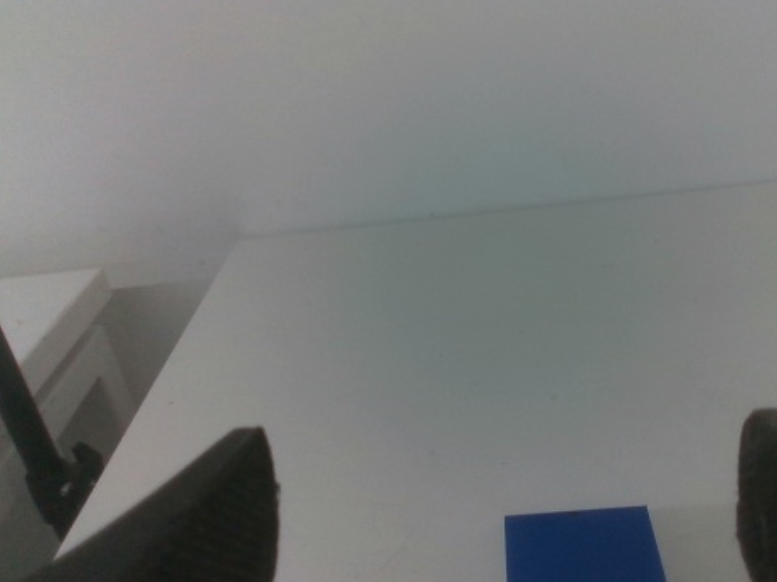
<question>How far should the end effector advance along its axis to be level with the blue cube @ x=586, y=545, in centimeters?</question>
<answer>10.7 cm.</answer>
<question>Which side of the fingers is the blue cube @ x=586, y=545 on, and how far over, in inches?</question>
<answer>Right 1.1 in.</answer>
